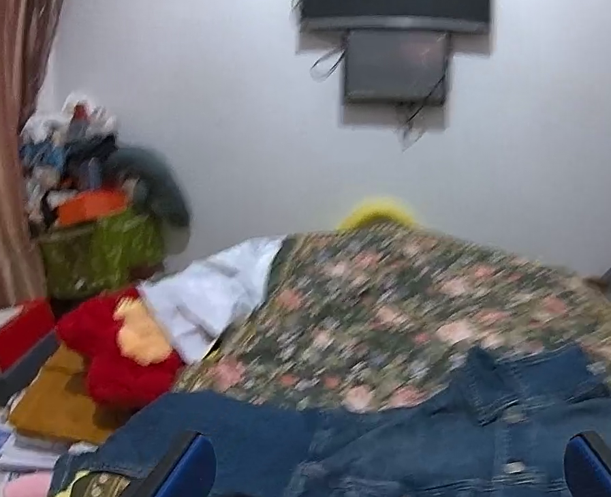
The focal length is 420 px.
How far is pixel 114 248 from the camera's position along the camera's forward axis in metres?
1.553

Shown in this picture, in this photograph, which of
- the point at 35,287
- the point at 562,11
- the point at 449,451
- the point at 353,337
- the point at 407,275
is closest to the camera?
the point at 449,451

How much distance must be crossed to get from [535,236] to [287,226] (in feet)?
3.509

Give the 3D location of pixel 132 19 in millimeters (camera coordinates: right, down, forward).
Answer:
(-878, -1118, 1680)

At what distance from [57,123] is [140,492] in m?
2.030

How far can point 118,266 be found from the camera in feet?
5.151

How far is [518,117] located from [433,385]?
1.366m

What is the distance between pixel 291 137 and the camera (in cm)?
170.8

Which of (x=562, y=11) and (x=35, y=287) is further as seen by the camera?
(x=35, y=287)

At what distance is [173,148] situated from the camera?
5.974 ft

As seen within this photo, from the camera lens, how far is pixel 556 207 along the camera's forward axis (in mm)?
1531

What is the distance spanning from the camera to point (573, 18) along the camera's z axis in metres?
1.282

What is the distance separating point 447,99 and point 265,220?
0.913 metres

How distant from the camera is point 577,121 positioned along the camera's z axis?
1406 mm

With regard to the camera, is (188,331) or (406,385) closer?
(406,385)

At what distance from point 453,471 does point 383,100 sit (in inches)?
56.07

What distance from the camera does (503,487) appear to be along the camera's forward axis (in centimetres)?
32.0

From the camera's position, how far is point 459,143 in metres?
1.564

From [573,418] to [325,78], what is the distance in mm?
1528

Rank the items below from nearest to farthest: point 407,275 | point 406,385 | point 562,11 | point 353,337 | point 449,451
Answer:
point 449,451
point 406,385
point 353,337
point 407,275
point 562,11

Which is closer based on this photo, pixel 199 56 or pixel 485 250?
pixel 485 250

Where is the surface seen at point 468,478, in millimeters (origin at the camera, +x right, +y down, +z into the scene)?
(161, 233, 354)

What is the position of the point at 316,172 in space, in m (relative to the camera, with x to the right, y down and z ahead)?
(0.039, -0.318, 1.729)
